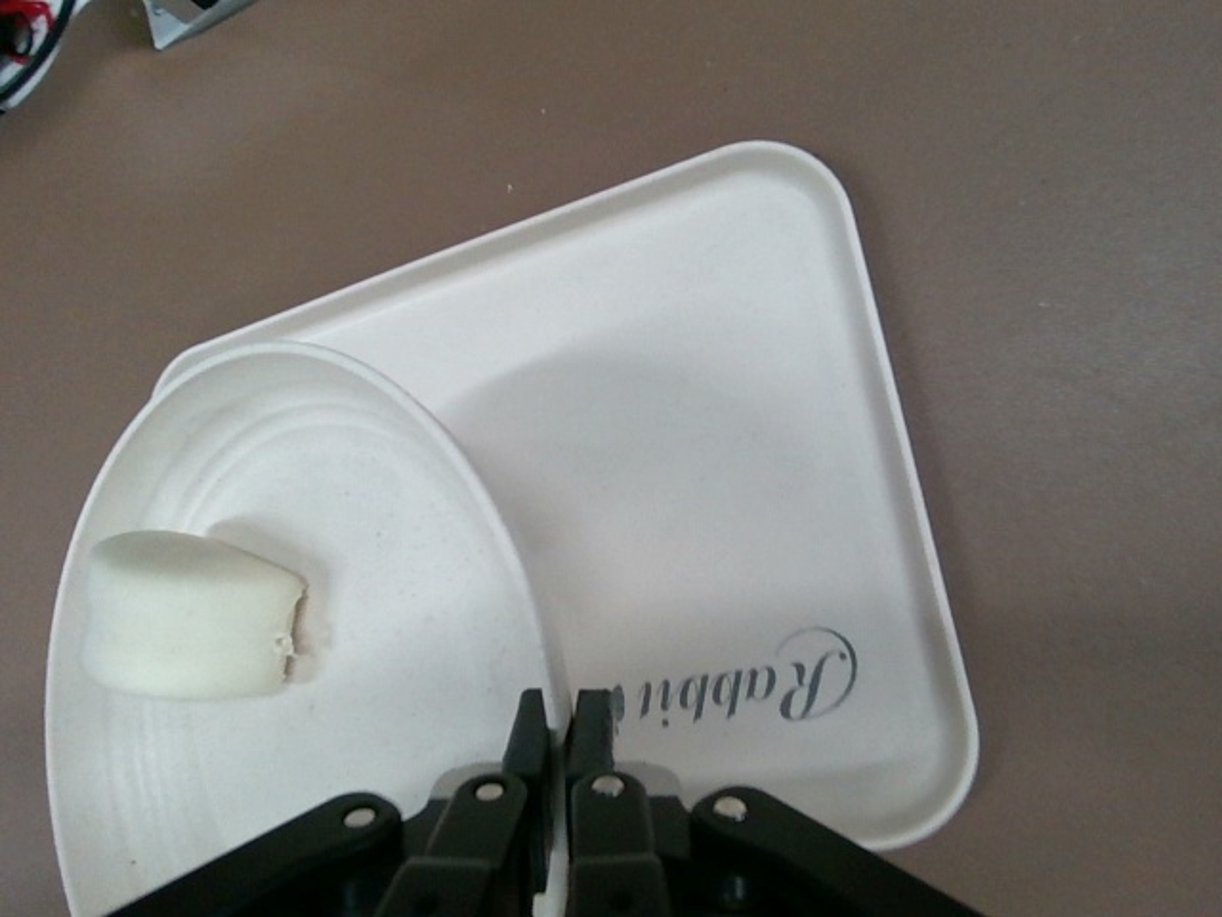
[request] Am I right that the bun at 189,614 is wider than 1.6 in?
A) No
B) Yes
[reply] B
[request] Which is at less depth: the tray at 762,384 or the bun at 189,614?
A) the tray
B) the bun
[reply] B
